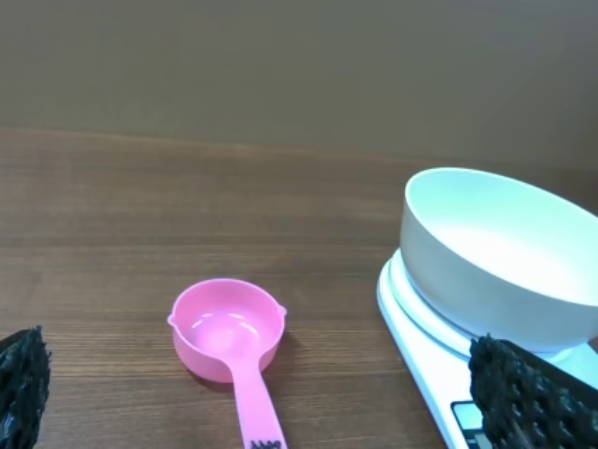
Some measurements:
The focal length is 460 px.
[request] How far does the hand need to go straight ahead to be even with the white bowl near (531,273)?
a) 244 mm
b) 128 mm
[reply] a)
[request] whats the distance gripper tips -> the white scale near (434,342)
a) 259 mm
b) 139 mm
c) 75 mm
d) 482 mm
[reply] a)
[request] you're the gripper. is the pink scoop less than 100 mm from your fingertips?
a) Yes
b) No
[reply] b)
[request] Is the white bowl leftward or rightward of the gripper?
a) left
b) right
[reply] b)
